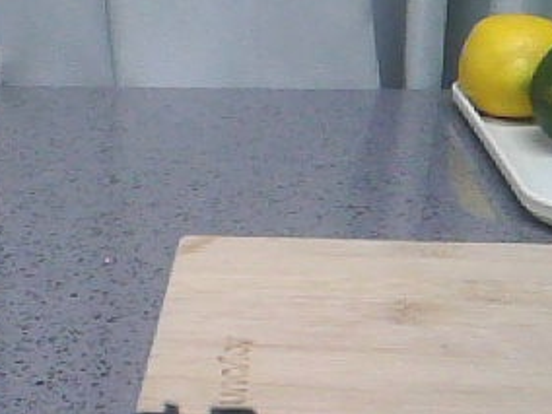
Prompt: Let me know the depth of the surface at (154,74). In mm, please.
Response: approx. 690 mm

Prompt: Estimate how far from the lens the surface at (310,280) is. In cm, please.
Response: approx. 34.4 cm

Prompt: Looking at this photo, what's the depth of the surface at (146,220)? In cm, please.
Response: approx. 43.9 cm

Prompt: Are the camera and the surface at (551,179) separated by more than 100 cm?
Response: no

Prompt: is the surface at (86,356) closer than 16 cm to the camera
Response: no

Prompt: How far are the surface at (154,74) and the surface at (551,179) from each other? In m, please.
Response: approx. 0.309 m

